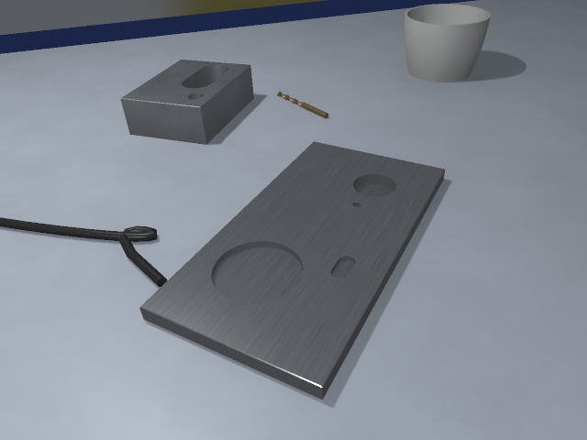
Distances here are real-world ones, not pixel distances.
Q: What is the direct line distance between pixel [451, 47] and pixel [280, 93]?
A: around 17.8 centimetres
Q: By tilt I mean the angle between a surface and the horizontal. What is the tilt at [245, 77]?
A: around 89°
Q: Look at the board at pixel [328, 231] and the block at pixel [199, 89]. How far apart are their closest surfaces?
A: around 9.1 centimetres
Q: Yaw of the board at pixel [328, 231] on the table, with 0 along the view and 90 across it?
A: around 31°
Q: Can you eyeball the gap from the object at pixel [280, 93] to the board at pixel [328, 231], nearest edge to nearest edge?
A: around 6.3 centimetres
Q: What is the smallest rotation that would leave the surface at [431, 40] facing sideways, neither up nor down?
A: around 5°
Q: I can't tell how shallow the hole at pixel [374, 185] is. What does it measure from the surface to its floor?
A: around 0.8 centimetres
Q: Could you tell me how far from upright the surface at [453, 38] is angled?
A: around 4°
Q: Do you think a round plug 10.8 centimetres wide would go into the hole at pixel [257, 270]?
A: no
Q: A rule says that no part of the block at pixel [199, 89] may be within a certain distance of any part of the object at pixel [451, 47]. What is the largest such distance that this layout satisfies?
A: around 16.9 centimetres
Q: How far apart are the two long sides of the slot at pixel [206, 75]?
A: around 3.0 centimetres
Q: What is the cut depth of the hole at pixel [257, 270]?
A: around 0.4 centimetres
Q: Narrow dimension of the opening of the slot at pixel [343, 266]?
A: around 1.0 centimetres
